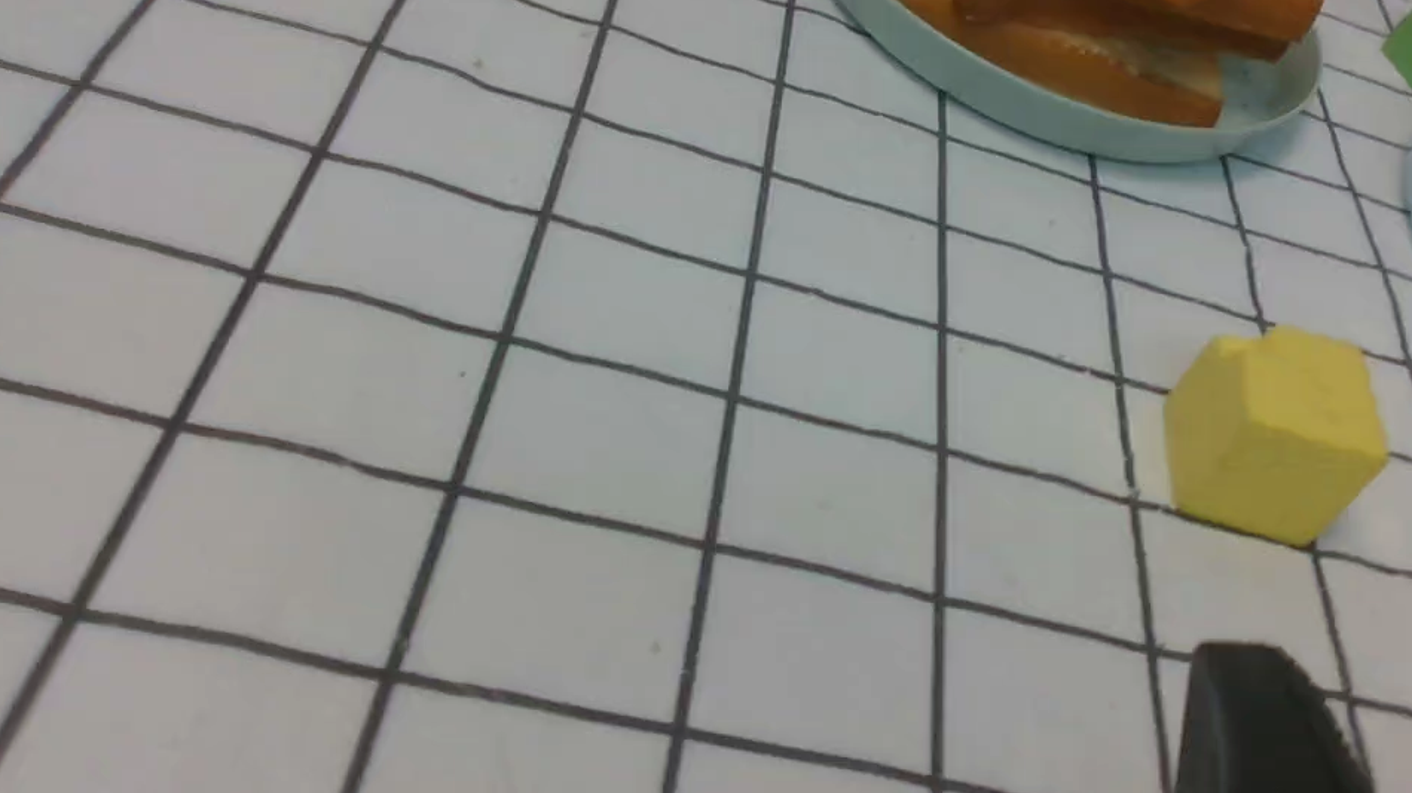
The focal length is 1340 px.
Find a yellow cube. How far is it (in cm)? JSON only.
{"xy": [1273, 434], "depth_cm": 29.0}
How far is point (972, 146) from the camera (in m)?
0.413
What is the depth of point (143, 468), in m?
0.218
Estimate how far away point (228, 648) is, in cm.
20.6
